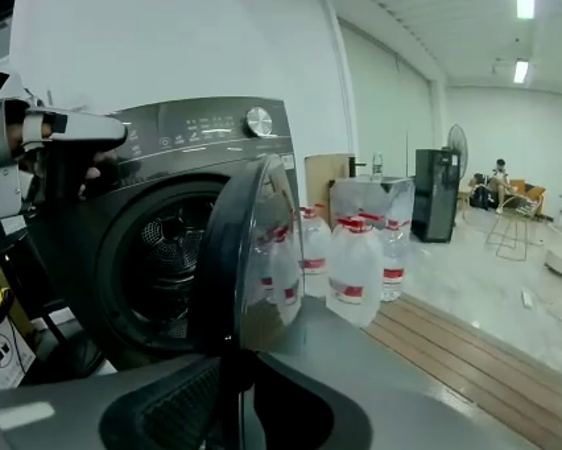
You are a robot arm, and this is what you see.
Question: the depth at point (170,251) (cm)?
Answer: 38.2 cm

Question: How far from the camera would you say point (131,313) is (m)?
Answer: 0.330 m

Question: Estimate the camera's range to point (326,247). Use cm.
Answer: 108.1 cm

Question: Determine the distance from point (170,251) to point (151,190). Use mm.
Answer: 142 mm

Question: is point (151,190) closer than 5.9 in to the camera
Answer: no

